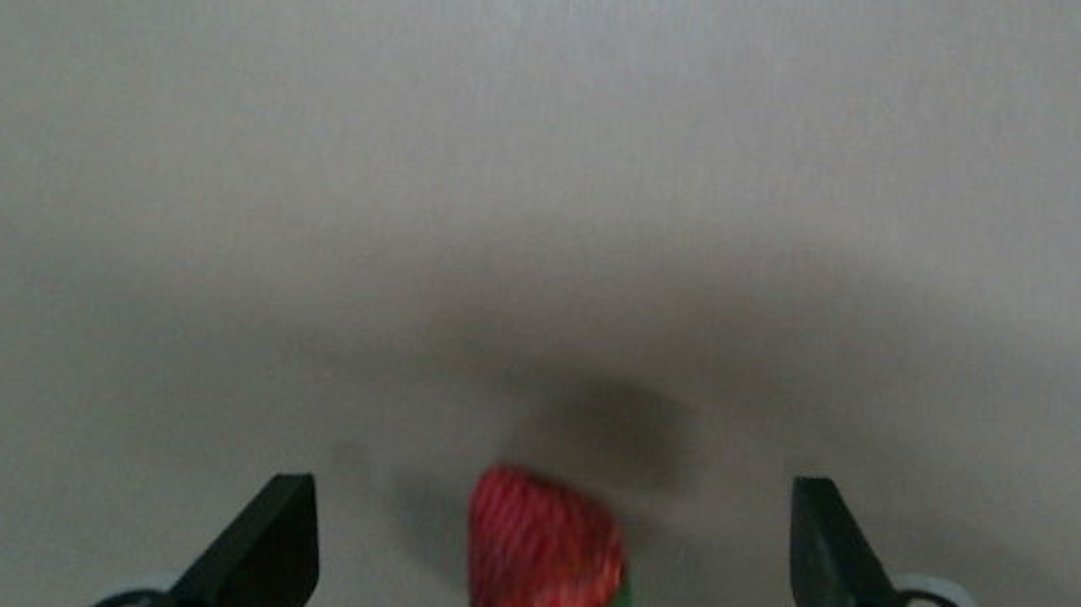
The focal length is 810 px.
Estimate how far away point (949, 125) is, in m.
0.161
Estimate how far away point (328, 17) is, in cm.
16.8
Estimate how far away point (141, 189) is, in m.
0.174
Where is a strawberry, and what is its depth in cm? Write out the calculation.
Location: (543, 543)
Endpoints: (469, 566), (624, 566)
Size in pixels = 624 − 469 = 155 px
Actual size ≈ 3.2 cm
Distance = focal length × actual size ÷ size in pixels = 810 × 3.2 ÷ 155 = 16.7 cm
